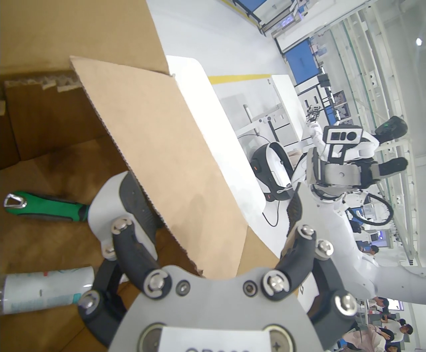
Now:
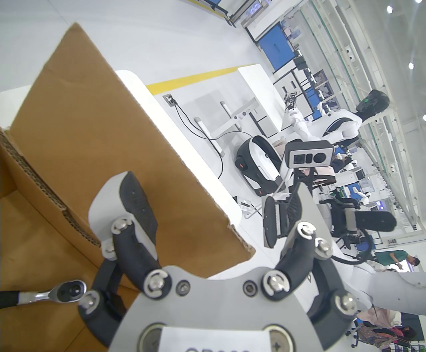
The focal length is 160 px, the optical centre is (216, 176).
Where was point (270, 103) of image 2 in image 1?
[294, 113]
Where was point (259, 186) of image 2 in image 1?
[269, 191]
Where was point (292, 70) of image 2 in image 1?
[316, 86]
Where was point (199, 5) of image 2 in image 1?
[236, 10]
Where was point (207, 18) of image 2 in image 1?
[241, 24]
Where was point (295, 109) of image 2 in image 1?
[316, 122]
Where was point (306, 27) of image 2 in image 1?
[333, 47]
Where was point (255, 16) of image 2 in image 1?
[286, 28]
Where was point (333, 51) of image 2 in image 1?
[357, 74]
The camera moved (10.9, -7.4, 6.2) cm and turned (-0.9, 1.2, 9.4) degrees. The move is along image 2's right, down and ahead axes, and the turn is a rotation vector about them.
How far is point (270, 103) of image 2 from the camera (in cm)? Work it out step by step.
Same point in image 1: (294, 113)
Lens distortion: small
Without the rotation = (294, 113) rotated by (0.9, -1.2, -9.4) degrees = (279, 99)
Disparity in x = 279 - 270 = 9 px, too small to triangulate
Depth by eye ≈ 143.3 cm
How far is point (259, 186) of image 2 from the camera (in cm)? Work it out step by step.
Same point in image 1: (269, 191)
Lens distortion: small
Without the rotation = (269, 191) rotated by (0.9, -1.2, -9.4) degrees = (267, 180)
Disparity in x = 267 - 259 = 8 px, too small to triangulate
Depth by eye ≈ 188.8 cm
